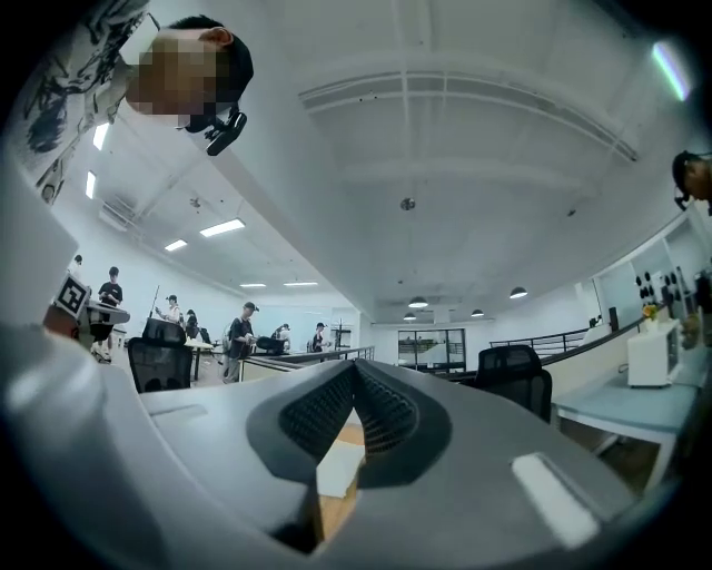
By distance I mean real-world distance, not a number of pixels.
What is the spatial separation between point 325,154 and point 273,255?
3806mm

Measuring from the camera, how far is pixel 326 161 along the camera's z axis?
2.09m

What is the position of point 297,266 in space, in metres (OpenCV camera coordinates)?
(-2.019, -0.410, 5.655)

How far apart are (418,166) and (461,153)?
2.188 feet

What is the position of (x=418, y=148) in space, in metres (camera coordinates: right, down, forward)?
(0.885, -1.823, 1.940)

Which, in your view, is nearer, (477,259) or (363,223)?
(363,223)

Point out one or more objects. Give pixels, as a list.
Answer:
- shirt (337, 469)

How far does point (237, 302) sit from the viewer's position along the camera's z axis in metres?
5.92

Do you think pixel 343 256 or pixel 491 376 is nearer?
pixel 491 376

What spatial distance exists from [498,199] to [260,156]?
146.62 inches

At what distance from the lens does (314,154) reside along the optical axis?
1766 millimetres

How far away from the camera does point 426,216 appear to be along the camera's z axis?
3.12 metres

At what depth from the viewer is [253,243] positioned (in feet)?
14.19

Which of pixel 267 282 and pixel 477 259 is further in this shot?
pixel 267 282

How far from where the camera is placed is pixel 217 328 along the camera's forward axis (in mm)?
4981

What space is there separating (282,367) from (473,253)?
16.076 feet

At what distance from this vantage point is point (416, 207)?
2.95 metres

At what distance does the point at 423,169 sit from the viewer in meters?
2.23
